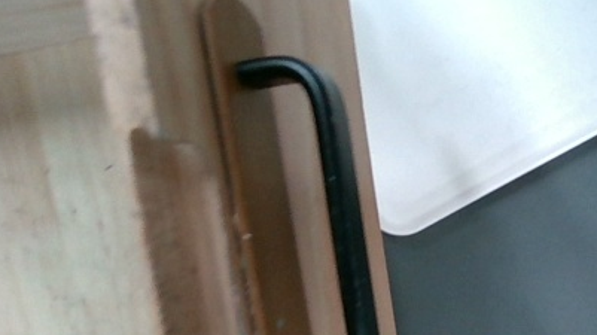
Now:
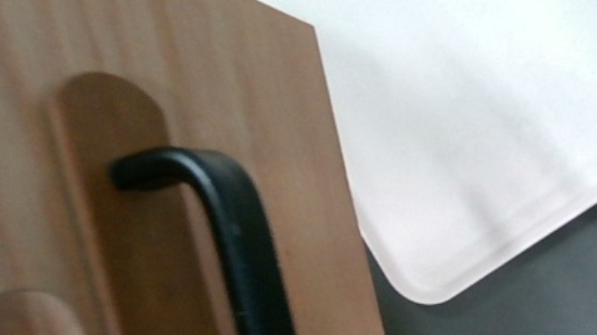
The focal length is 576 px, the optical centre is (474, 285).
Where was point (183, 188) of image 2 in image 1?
[274, 96]
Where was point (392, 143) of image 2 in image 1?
[377, 90]
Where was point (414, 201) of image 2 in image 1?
[393, 144]
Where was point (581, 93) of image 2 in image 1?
[547, 64]
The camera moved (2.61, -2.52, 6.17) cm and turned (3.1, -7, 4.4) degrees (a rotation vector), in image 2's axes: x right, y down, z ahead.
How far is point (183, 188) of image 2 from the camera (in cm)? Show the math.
Match in image 1: (274, 96)
Lens distortion: small
Without the rotation = (274, 96) rotated by (-3.1, 7, -4.4) degrees = (340, 148)
Shift in x = 340 - 183 = 157 px
Pixels from centre = 340 - 474 = -134 px
Depth = (focal length * move right - pixels from centre * move ahead) / shift = (576 * 2.61 - (-134) * 6.17) / 157 = (1503.36 - (-826.78)) / 157 = 2330.14 / 157 = 14.8 cm
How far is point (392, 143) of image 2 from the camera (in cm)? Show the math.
Match in image 1: (377, 90)
Lens distortion: small
Without the rotation = (377, 90) rotated by (-3.1, 7, -4.4) degrees = (436, 132)
Shift in x = 436 - 392 = 44 px
Pixels from centre = 436 - 474 = -38 px
Depth = (focal length * move right - pixels from centre * move ahead) / shift = (576 * 2.61 - (-38) * 6.17) / 44 = (1503.36 - (-234.46)) / 44 = 1737.82 / 44 = 39.5 cm
